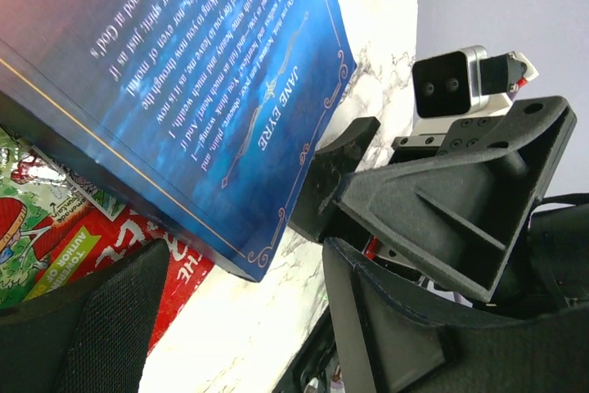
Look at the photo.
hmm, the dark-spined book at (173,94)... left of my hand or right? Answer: left
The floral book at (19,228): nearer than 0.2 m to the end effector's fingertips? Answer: yes
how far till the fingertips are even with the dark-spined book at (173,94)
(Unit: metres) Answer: 0.012
